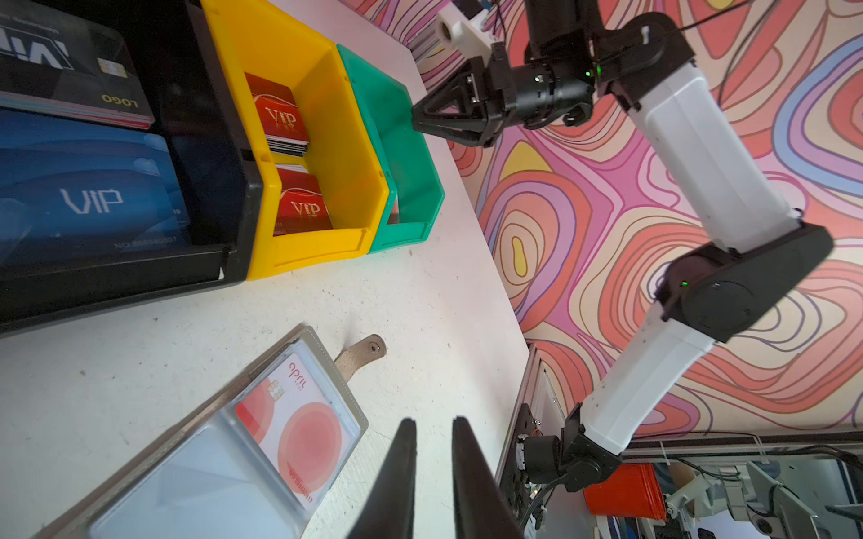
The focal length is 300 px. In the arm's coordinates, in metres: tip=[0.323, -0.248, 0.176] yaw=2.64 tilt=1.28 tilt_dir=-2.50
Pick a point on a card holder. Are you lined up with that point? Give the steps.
Card holder: at (224, 448)
Where the gripper would land if lowered vertically: (203, 462)
Offset right in the picture ≈ 0.009 m
Offset up in the picture ≈ 0.007 m
Picture right, in the arm's axes = (cos(yaw), sin(yaw)) = (cos(2.64), sin(2.64)) = (-0.877, 0.481)
Picture up, in the arm's axes = (-sin(yaw), cos(yaw)) = (-0.481, -0.877)
Move = offset right × picture right + offset up × picture up = 0.009 × (-0.877, 0.481) + 0.007 × (-0.481, -0.877) = (-0.011, -0.002) m
Target = tip + move = (0.323, -0.248) + (-0.011, -0.002) = (0.312, -0.250) m
Length of the move = √((-0.011)² + (-0.002)²) = 0.011 m
Lined up (within 0.02 m)? 0.011 < 0.02, so yes
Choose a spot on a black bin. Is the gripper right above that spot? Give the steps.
Black bin: at (117, 280)
Where the gripper would land if lowered vertically: (203, 462)
Offset right in the picture ≈ -0.074 m
Offset up in the picture ≈ 0.064 m
Picture right, in the arm's axes = (cos(yaw), sin(yaw)) = (cos(2.64), sin(2.64)) = (-0.877, 0.481)
Picture up, in the arm's axes = (-sin(yaw), cos(yaw)) = (-0.481, -0.877)
Move = offset right × picture right + offset up × picture up = -0.074 × (-0.877, 0.481) + 0.064 × (-0.481, -0.877) = (0.034, -0.092) m
Target = tip + move = (0.323, -0.248) + (0.034, -0.092) = (0.357, -0.340) m
Length of the move = √(0.034² + (-0.092)²) = 0.098 m
Lined up (within 0.02 m)? 0.098 ≥ 0.02, so no
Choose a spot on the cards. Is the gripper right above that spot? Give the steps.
Cards: at (280, 117)
Where the gripper would land if lowered vertically: (203, 462)
Offset right in the picture ≈ -0.039 m, after correcting for the viewing angle (in raw pixels, the point is right of the landing spot)
Offset up in the picture ≈ 0.249 m
Picture right, in the arm's axes = (cos(yaw), sin(yaw)) = (cos(2.64), sin(2.64)) = (-0.877, 0.481)
Picture up, in the arm's axes = (-sin(yaw), cos(yaw)) = (-0.481, -0.877)
Move = offset right × picture right + offset up × picture up = -0.039 × (-0.877, 0.481) + 0.249 × (-0.481, -0.877) = (-0.086, -0.237) m
Target = tip + move = (0.323, -0.248) + (-0.086, -0.237) = (0.237, -0.485) m
Length of the move = √((-0.086)² + (-0.237)²) = 0.252 m
Lined up (within 0.02 m)? 0.252 ≥ 0.02, so no
